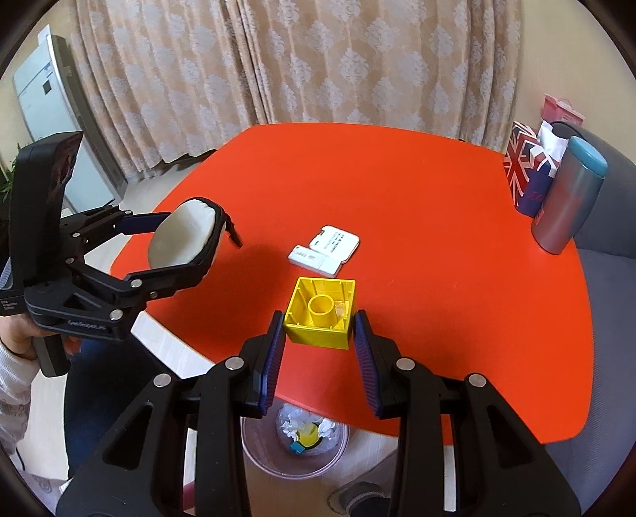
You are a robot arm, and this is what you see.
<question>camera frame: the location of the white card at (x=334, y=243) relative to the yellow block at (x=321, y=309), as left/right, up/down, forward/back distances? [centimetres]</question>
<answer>right by 1.7 cm, then up by 4.3 cm, then forward by 15.1 cm</answer>
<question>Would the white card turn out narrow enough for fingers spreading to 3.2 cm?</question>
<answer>no</answer>
